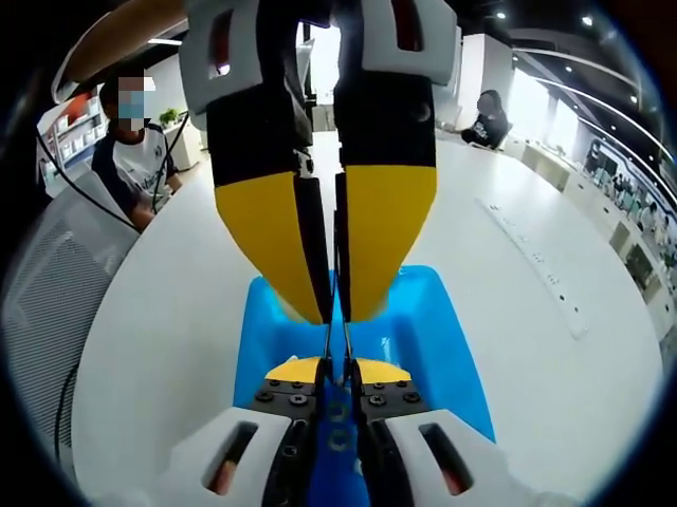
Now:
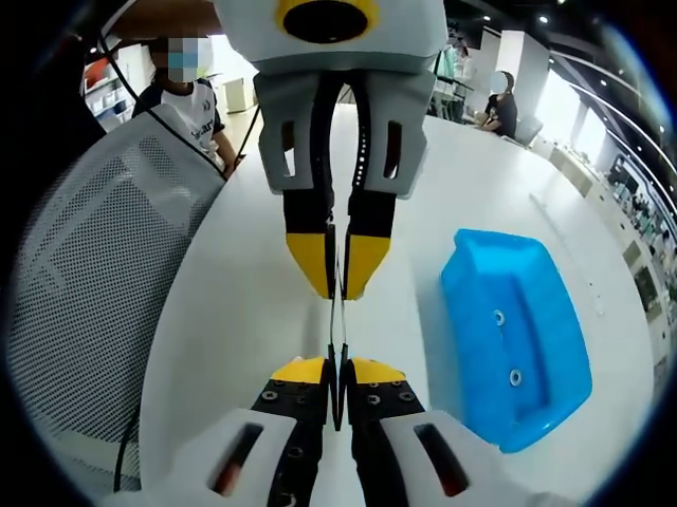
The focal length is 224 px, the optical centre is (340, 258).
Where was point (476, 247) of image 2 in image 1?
hidden
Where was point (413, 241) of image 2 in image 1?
hidden
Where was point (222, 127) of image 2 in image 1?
[175, 170]
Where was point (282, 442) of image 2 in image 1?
on the gripper
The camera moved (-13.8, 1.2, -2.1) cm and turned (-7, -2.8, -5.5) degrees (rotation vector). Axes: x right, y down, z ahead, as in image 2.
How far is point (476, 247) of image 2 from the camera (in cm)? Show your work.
Match in image 1: hidden, so can't triangulate
Depth ≈ 16.3 cm
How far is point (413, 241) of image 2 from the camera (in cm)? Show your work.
Match in image 1: hidden, so can't triangulate
Depth ≈ 22.1 cm
